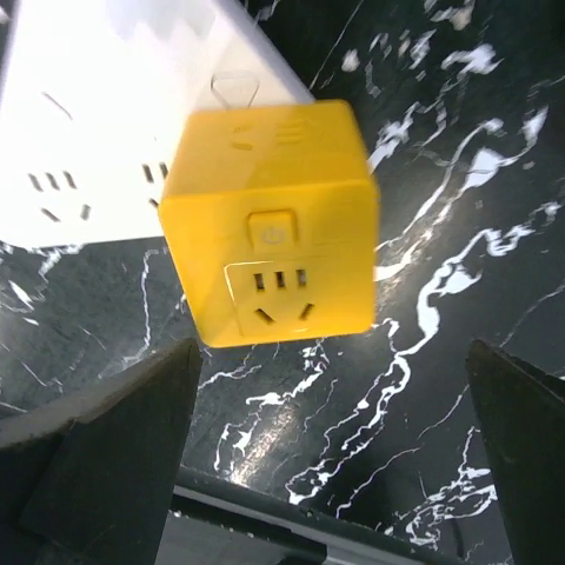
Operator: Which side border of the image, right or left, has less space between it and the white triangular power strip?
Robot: left
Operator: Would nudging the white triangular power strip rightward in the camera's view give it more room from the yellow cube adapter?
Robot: no
